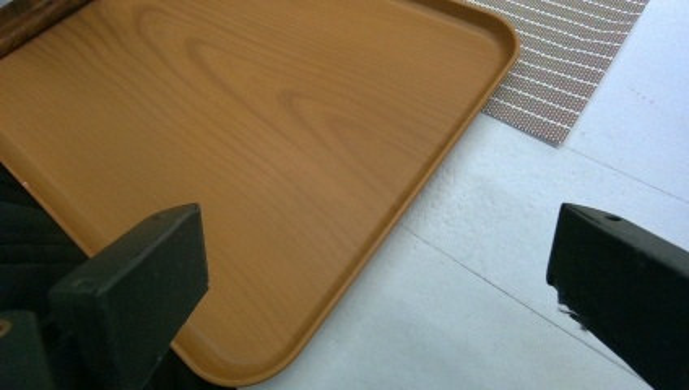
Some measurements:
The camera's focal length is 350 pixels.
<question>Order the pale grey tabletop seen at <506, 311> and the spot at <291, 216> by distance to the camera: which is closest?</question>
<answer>The pale grey tabletop seen at <506, 311></answer>
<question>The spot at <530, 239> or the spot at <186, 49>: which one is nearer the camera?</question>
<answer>The spot at <530, 239></answer>
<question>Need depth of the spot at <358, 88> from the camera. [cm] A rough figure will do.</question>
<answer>Approx. 23 centimetres</answer>
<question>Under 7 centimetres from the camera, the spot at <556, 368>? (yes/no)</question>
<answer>No</answer>
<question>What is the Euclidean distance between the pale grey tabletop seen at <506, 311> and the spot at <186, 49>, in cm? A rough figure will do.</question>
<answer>Approx. 27 centimetres</answer>
